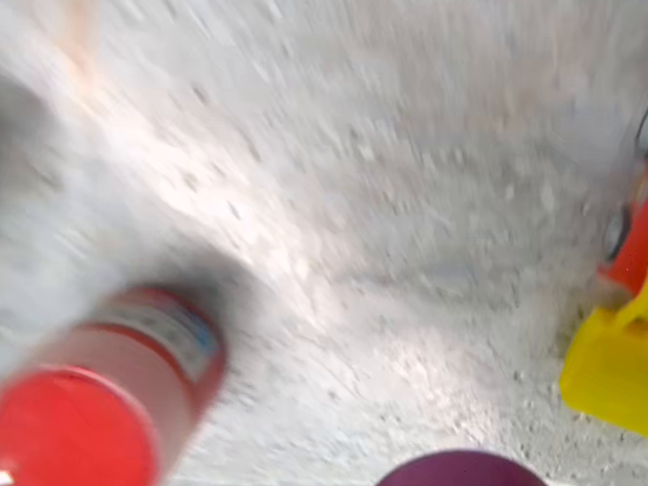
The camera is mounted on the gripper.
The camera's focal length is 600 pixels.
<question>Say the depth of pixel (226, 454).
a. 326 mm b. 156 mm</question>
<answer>b</answer>
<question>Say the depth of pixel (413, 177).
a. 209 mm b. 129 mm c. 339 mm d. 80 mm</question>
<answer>b</answer>
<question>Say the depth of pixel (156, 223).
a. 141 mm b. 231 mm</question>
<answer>a</answer>
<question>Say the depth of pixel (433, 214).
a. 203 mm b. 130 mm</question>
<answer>b</answer>
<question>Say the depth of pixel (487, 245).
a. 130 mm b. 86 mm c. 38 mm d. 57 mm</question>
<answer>a</answer>
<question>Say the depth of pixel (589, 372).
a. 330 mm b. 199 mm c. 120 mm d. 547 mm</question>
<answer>c</answer>
